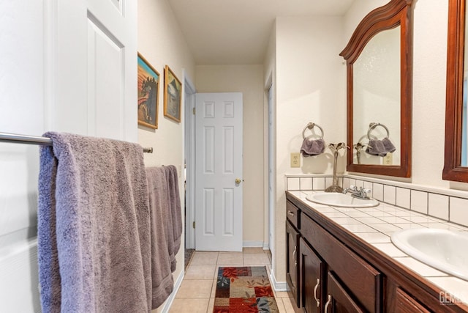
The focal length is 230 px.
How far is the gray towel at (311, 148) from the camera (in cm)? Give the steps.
Endpoints: (300, 147), (325, 147)
Physical size ≈ 21.5 cm
Apparent size = 325 − 300 = 25 px
Distance = focal length × physical size ÷ apparent size = 230 × 21.5 ÷ 25 = 197.8 cm
